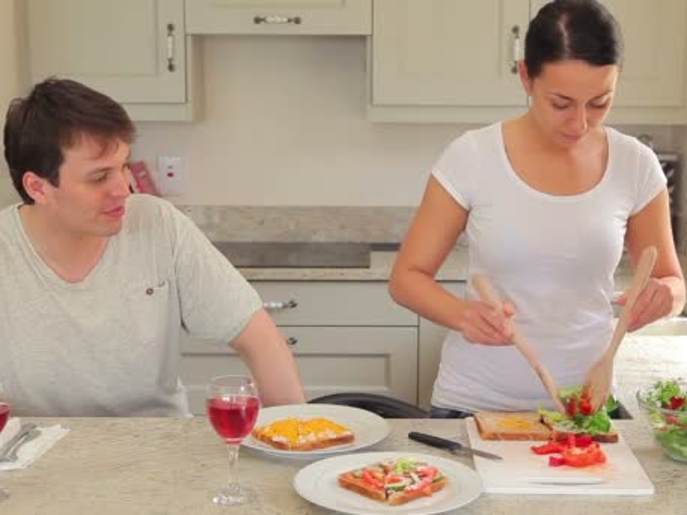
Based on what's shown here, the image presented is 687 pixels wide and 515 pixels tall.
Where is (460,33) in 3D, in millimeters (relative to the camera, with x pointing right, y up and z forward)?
(358, 685, 3747)

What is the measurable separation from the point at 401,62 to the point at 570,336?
1800 mm

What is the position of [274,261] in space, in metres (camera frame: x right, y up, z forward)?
(-0.21, -0.01, 3.79)

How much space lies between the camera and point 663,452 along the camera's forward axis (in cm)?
176

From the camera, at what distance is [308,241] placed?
415 cm

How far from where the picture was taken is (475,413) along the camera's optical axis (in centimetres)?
208

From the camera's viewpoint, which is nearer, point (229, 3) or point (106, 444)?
point (106, 444)

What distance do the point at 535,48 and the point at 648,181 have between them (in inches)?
13.4

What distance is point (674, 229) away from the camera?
4.07m

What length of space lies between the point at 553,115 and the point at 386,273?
5.41ft

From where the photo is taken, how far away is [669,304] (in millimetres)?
1968

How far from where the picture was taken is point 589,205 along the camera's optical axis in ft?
6.93

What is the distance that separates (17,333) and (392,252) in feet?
6.63

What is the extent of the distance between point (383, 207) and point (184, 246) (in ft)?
6.65

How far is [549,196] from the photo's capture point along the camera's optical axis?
2.11m

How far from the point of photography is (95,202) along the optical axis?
6.68ft

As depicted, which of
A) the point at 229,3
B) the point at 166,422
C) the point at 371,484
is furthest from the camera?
the point at 229,3

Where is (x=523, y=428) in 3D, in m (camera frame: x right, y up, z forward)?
(0.27, -0.25, 1.82)

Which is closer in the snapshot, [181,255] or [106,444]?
[106,444]

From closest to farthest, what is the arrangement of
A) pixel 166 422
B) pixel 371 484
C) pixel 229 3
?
1. pixel 371 484
2. pixel 166 422
3. pixel 229 3

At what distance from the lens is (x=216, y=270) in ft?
7.10

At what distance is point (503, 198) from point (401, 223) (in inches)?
79.9

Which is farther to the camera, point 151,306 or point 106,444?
point 151,306
